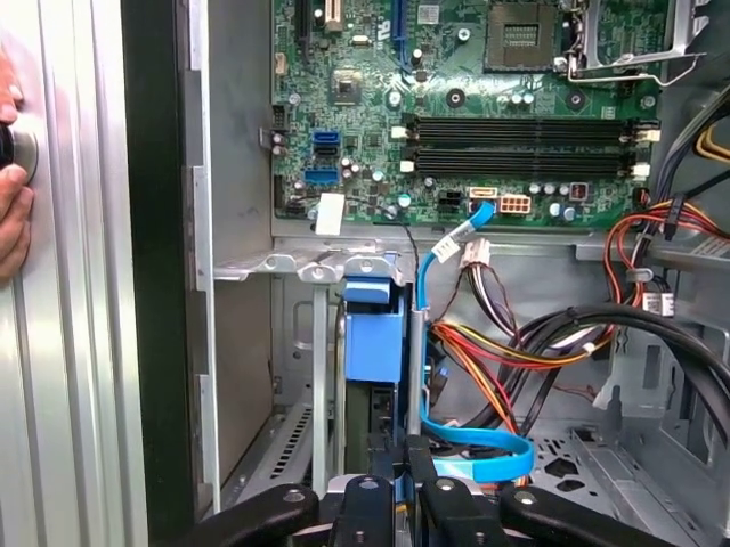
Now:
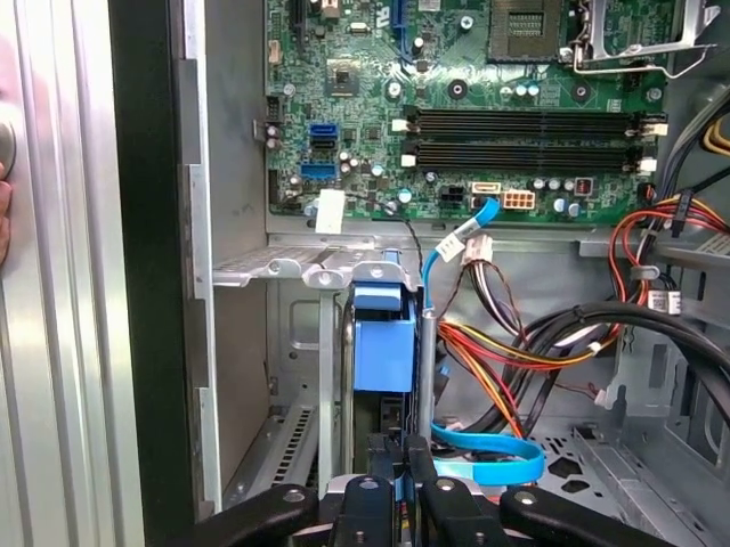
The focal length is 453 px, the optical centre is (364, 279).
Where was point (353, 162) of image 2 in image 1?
[354, 168]
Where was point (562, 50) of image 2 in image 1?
[557, 60]
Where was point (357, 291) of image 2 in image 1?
[348, 285]
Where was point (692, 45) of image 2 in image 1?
[683, 53]
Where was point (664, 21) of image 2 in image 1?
[657, 31]
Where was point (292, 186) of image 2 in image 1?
[296, 191]
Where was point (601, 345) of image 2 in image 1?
[595, 346]
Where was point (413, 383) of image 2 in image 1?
[402, 373]
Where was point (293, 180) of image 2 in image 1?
[297, 185]
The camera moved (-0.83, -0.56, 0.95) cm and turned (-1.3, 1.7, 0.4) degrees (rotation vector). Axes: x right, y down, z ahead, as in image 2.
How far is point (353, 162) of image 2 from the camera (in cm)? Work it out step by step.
Match in image 1: (354, 168)
Lens distortion: small
Without the rotation = (354, 168) rotated by (1.3, -1.7, -0.4) degrees = (340, 157)
Disparity in x = 340 - 353 = -13 px
Pixels from centre = 340 - 364 = -24 px
Depth = (focal length * move right - pixels from centre * move ahead) / disparity = (453 * (-0.83) - (-24) * 0.95) / (-13) = (-375.99 - (-22.8)) / (-13) = -353.19 / (-13) = 27.2 cm
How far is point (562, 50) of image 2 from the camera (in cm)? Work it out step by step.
Match in image 1: (557, 60)
Lens distortion: small
Without the rotation = (557, 60) rotated by (1.3, -1.7, -0.4) degrees = (542, 49)
Disparity in x = 542 - 562 = -20 px
Pixels from centre = 542 - 364 = 178 px
Depth = (focal length * move right - pixels from centre * move ahead) / disparity = (453 * (-0.83) - 178 * 0.95) / (-20) = (-375.99 - 169.1) / (-20) = -545.09 / (-20) = 27.3 cm
